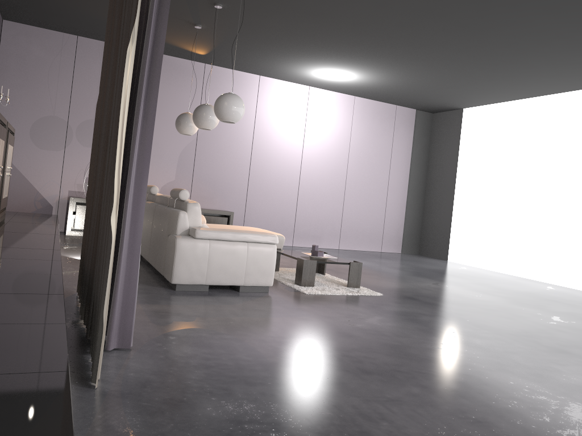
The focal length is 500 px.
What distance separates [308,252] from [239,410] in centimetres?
391

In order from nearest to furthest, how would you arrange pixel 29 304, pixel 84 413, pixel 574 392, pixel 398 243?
pixel 84 413 → pixel 29 304 → pixel 574 392 → pixel 398 243

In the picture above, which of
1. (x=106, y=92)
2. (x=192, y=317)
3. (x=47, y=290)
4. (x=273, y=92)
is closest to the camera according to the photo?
(x=47, y=290)

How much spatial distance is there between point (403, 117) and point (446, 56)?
11.7ft

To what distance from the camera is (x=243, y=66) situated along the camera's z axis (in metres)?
8.41

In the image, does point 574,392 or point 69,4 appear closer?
point 574,392

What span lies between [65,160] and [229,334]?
5.65 meters

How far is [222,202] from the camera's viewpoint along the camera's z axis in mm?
8730

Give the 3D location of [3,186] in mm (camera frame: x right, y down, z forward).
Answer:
(-3154, -73, 5516)

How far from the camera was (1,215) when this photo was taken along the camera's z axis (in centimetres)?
591

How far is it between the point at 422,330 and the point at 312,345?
3.66 feet

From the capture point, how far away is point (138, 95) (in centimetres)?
256

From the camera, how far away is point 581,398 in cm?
262

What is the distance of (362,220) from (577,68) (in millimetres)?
4613

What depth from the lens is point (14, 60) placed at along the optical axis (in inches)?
288

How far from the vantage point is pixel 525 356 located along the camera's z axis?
3318mm

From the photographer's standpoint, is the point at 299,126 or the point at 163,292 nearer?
the point at 163,292

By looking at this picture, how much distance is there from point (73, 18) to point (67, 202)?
8.84ft

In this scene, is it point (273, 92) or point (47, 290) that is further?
point (273, 92)

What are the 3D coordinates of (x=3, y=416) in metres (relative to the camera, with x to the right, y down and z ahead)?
(-0.66, 0.51, 1.15)

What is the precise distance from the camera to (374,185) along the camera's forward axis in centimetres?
1005

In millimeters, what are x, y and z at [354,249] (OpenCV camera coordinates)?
(1259, 1111, 9914)

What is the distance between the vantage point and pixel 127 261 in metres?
2.56
